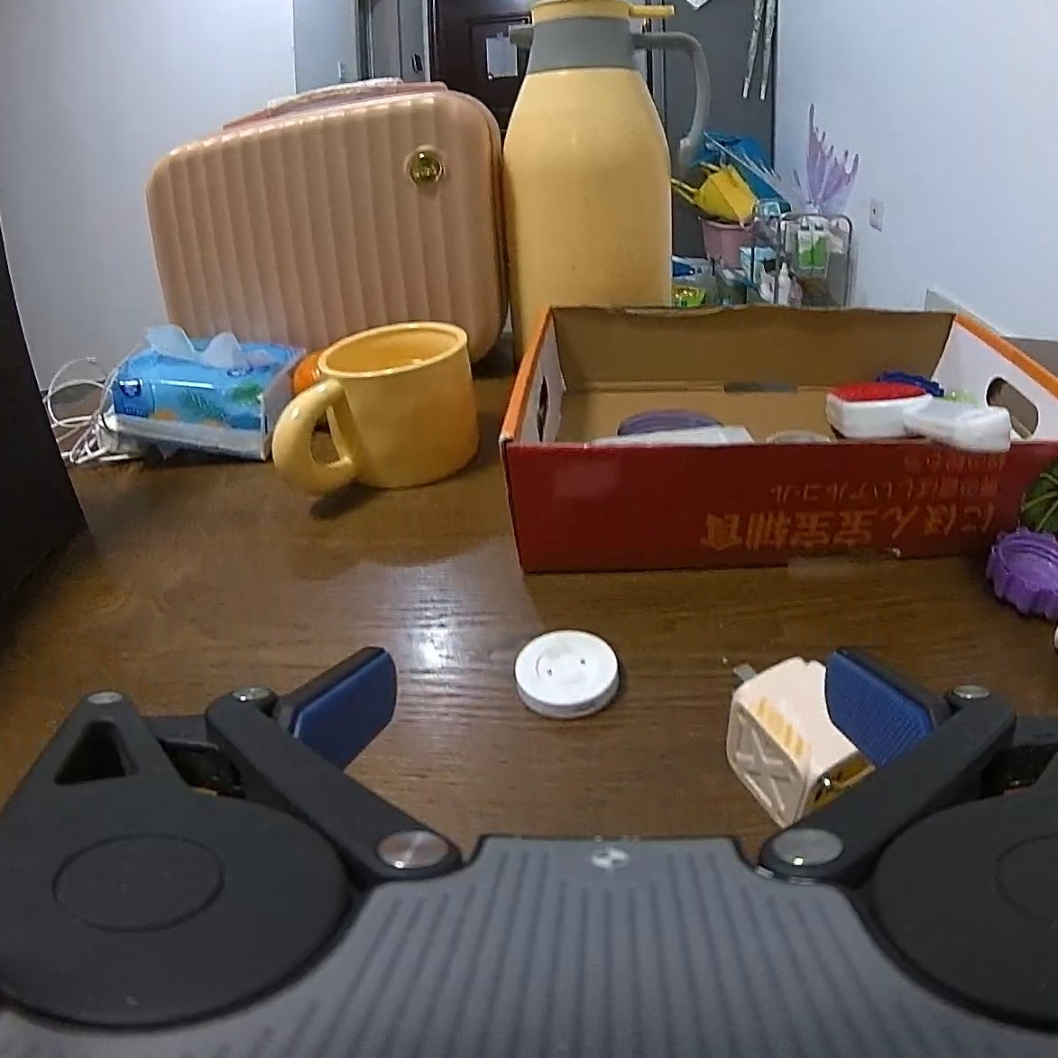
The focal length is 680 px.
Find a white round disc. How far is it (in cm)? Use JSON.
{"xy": [567, 673], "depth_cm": 25.5}
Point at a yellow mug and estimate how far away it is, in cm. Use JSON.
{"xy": [397, 388], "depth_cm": 36.4}
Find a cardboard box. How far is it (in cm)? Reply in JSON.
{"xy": [587, 506], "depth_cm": 30.0}
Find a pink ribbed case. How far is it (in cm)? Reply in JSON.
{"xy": [297, 225], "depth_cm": 46.0}
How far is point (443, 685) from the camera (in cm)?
26.1
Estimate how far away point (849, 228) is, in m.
1.938
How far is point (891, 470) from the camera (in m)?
0.290
